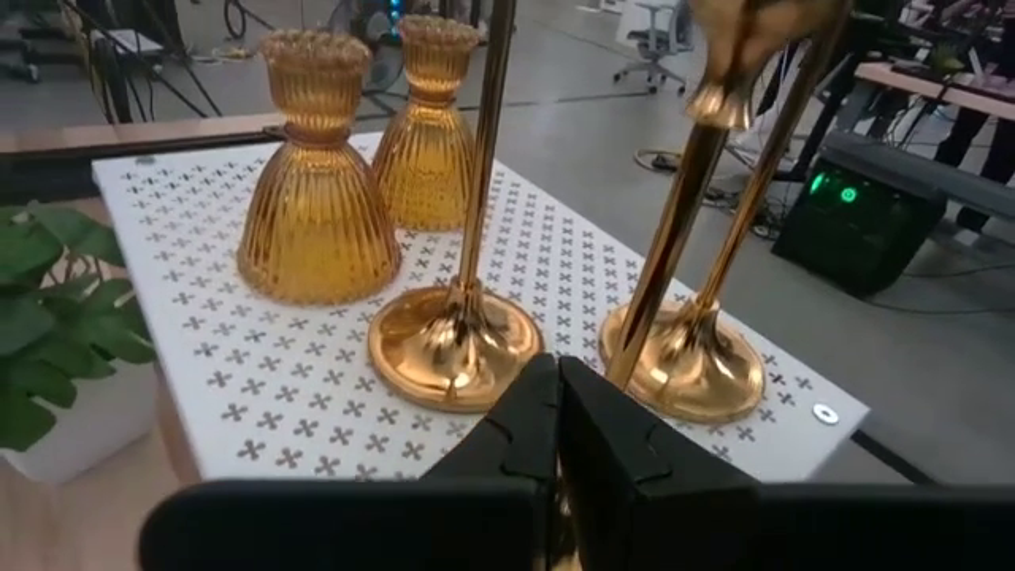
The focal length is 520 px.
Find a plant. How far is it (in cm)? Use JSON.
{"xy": [72, 322], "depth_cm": 21.5}
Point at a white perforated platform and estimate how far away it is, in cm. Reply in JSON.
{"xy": [291, 411], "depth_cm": 16.3}
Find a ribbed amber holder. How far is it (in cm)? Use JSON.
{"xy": [319, 256], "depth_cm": 20.3}
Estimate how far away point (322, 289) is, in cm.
20.5
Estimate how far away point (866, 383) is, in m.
1.755
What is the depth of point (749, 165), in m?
3.095
